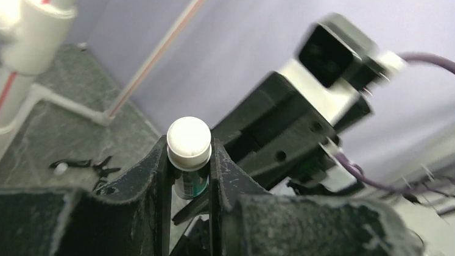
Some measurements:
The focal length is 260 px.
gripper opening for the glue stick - 0.7 inches
